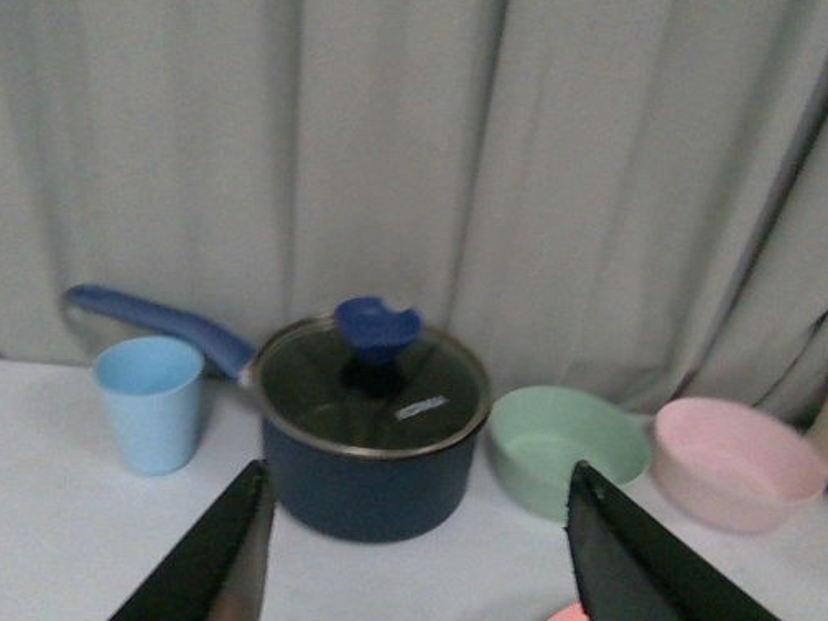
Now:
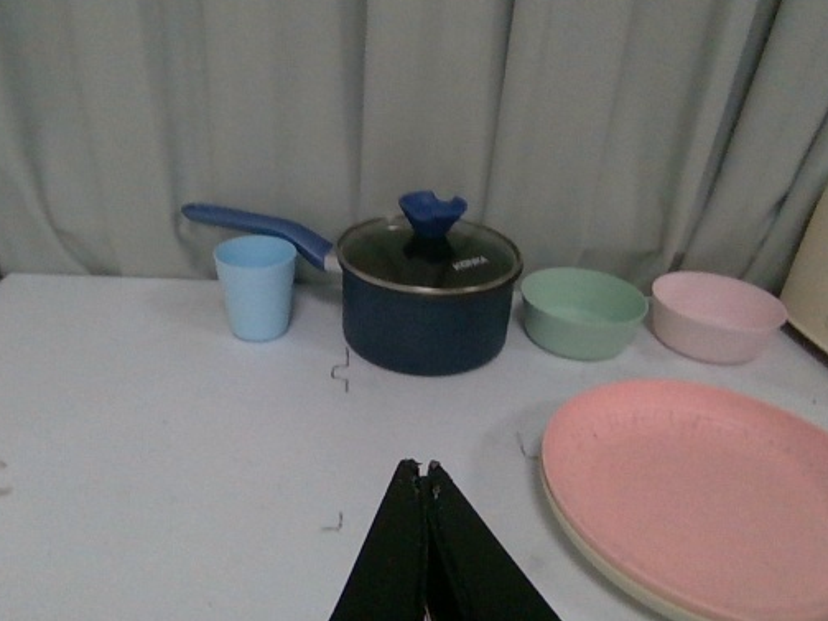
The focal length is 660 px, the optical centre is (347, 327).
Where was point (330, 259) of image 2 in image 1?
[247, 373]
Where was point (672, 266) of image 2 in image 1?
[682, 385]
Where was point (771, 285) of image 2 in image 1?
[801, 412]
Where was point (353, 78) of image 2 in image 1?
[284, 145]
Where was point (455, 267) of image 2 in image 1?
[401, 416]
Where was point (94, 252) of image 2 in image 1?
out of view
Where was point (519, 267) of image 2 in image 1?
[486, 409]
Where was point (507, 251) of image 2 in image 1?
[474, 382]
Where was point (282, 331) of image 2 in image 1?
[183, 461]
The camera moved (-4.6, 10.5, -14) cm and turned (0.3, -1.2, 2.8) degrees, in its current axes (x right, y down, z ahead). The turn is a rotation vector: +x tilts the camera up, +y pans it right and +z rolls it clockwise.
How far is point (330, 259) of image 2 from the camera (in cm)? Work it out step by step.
Match in image 1: (247, 373)
Lens distortion: small
With the camera's turn undone = (247, 373) rotated by (-0.3, 1.2, -2.8) degrees = (263, 381)
Parallax in y = 381 - 259 = 122 px
Pixels from centre = 381 - 327 = 54 px
Depth = (focal length * move down - pixels from centre * move ahead) / parallax = (660 * 10.5 - 54 * (-14)) / 122 = (6930 - (-756)) / 122 = 7686 / 122 = 63.0 cm
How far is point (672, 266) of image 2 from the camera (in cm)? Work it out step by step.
Match in image 1: (682, 385)
Lens distortion: small
With the camera's turn undone = (682, 385) rotated by (-0.3, 1.2, -2.8) degrees = (702, 372)
Parallax in y = 372 - 266 = 106 px
Pixels from centre = 372 - 327 = 45 px
Depth = (focal length * move down - pixels from centre * move ahead) / parallax = (660 * 10.5 - 45 * (-14)) / 106 = (6930 - (-630)) / 106 = 7560 / 106 = 71.3 cm
